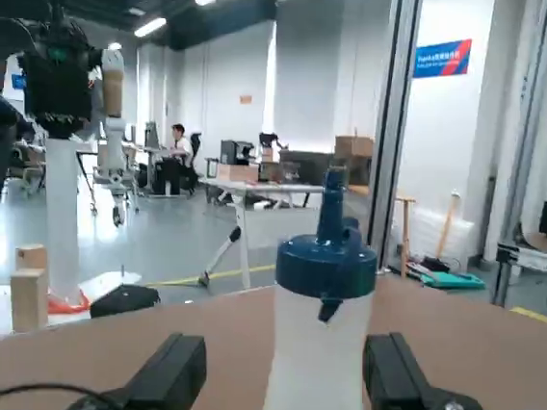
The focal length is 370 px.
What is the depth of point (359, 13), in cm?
480.4
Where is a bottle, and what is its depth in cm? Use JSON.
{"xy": [325, 270], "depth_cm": 17.3}
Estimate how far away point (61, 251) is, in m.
1.789
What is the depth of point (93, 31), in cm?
620.7
